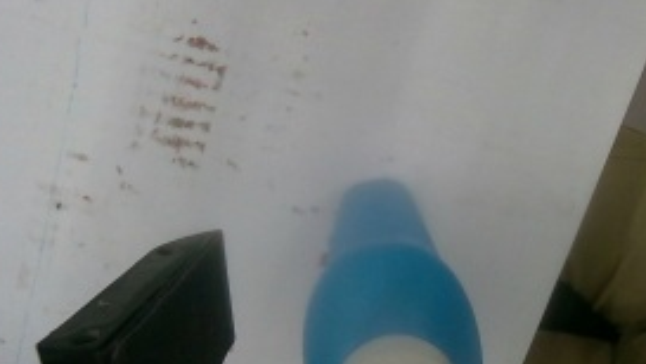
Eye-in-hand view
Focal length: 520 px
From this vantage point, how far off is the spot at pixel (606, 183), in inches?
15 in
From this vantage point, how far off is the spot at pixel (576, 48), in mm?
281 mm
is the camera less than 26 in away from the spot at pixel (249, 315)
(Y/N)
Y
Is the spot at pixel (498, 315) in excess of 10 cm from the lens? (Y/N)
Y
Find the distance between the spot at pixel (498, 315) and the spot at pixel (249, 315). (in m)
0.15 m
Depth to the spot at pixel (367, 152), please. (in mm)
296 mm
